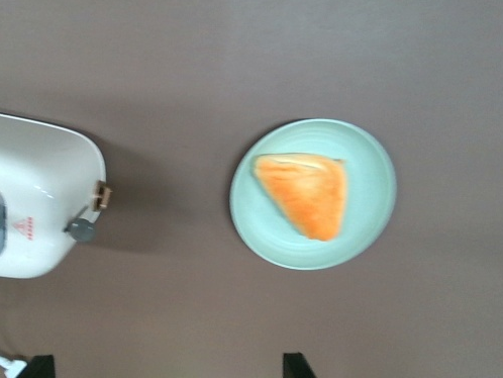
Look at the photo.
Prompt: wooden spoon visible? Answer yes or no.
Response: no

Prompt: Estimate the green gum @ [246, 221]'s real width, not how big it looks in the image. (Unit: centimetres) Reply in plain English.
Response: I'd need a view that shows the green gum, and this one doesn't.

